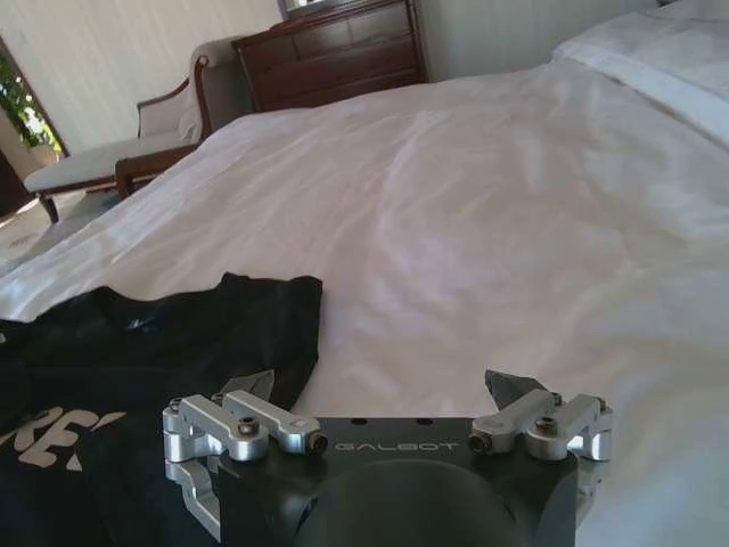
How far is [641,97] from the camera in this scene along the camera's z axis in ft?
2.311

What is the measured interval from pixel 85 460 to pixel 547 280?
1.289 feet

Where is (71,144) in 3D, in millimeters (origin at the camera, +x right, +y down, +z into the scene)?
(-2565, -1186, 3930)

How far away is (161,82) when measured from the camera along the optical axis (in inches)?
136.87

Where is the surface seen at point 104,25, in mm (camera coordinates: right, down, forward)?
(-1921, -1897, 3323)

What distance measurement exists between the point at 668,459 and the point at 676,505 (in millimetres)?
24

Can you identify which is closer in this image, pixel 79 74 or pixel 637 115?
pixel 637 115

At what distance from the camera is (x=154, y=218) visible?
0.791 meters

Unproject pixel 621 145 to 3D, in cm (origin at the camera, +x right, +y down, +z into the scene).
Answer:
(34.0, -17.2, 57.5)

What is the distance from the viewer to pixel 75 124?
150.21 inches

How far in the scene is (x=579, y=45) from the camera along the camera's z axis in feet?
3.701

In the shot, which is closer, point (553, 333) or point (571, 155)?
point (553, 333)

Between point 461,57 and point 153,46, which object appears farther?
point 153,46

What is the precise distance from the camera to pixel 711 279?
0.328 m

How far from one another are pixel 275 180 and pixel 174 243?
23.0 centimetres

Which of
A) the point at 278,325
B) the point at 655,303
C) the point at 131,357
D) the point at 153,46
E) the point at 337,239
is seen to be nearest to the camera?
the point at 655,303

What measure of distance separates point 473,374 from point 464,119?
631mm

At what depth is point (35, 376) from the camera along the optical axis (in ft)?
1.385

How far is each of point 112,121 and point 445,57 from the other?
2.775 meters

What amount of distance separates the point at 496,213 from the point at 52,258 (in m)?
0.733

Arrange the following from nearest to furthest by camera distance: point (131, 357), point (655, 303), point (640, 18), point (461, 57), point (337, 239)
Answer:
point (655, 303), point (131, 357), point (337, 239), point (640, 18), point (461, 57)

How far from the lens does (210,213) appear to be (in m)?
0.736

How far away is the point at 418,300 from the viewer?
0.418m
